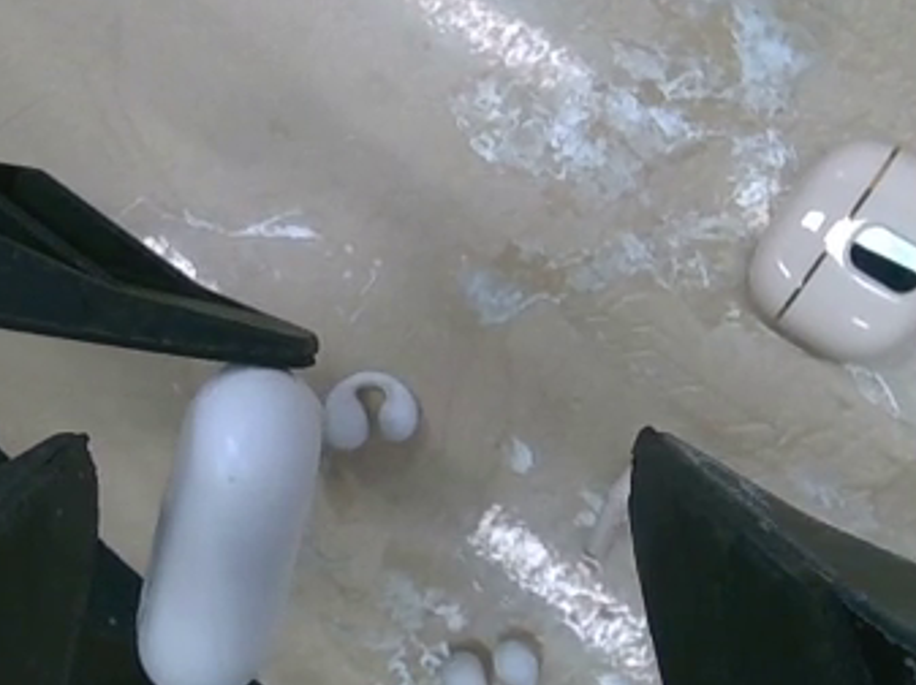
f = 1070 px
Relative to the end effector, the small beige pod at (862,251) falls on the right.
The distance between the camera and the small beige pod at (862,251) comes out to 10.4 in.
